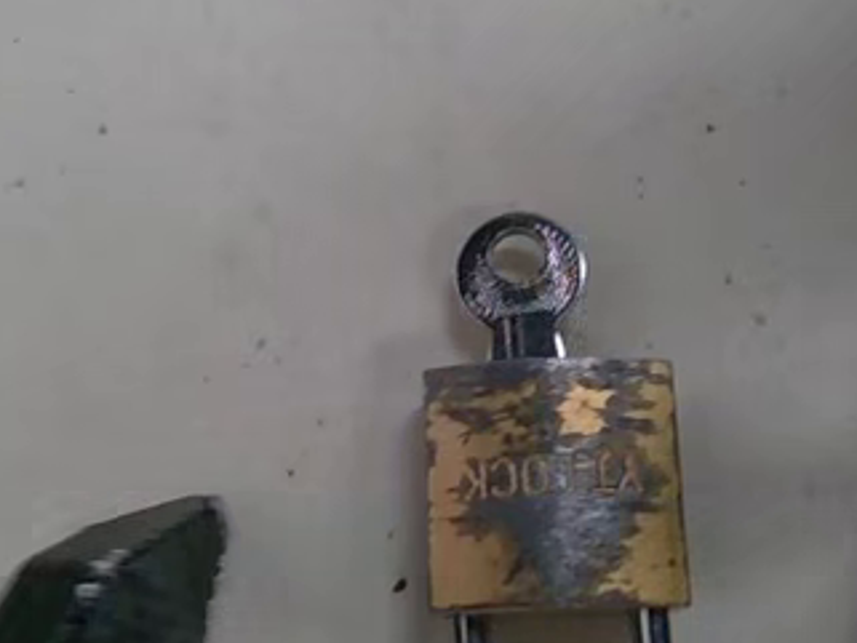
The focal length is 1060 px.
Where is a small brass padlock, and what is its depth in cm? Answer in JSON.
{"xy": [556, 494], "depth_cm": 9.4}
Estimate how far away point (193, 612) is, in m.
0.098
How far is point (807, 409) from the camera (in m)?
0.103
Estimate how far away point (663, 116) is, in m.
0.112
